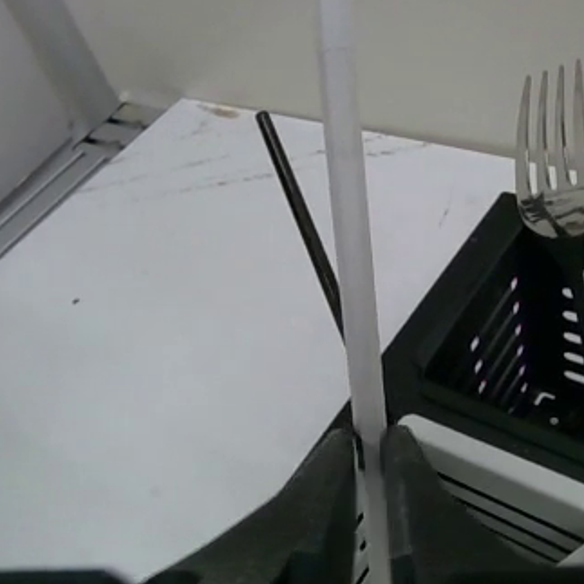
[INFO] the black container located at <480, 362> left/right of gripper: right
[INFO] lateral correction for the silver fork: right
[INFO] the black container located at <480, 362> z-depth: 25.0 centimetres
